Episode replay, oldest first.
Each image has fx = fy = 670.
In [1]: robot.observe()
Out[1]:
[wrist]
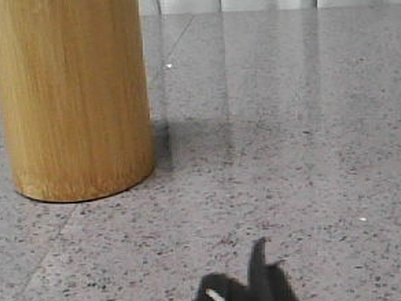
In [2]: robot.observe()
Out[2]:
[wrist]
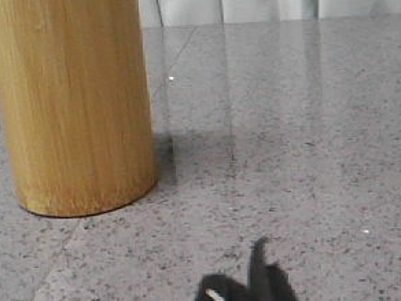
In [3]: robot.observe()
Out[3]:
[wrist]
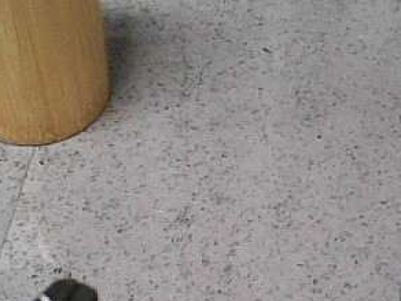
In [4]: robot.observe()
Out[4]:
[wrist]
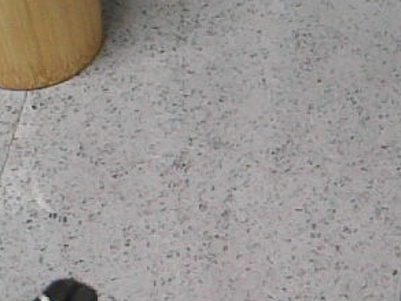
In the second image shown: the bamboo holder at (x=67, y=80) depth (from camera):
336 millimeters
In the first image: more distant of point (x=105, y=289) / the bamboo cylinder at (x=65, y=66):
the bamboo cylinder at (x=65, y=66)
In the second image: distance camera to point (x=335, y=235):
322 millimeters
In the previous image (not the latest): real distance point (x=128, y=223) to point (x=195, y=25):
154 millimeters
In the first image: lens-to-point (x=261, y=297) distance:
101 millimeters
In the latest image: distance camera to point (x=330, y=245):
308 millimeters
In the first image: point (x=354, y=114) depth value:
447 millimeters
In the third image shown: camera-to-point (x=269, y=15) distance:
441 millimeters
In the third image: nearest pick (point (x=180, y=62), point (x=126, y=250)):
point (x=126, y=250)
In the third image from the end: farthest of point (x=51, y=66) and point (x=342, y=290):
point (x=51, y=66)
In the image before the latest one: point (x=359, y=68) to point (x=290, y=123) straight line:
64 millimeters
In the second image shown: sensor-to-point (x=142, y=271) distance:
313 millimeters
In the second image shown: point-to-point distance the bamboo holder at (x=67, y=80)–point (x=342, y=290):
165 millimeters
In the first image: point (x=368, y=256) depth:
294 millimeters
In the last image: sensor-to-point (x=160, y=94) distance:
359 millimeters
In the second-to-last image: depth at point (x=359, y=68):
410 millimeters
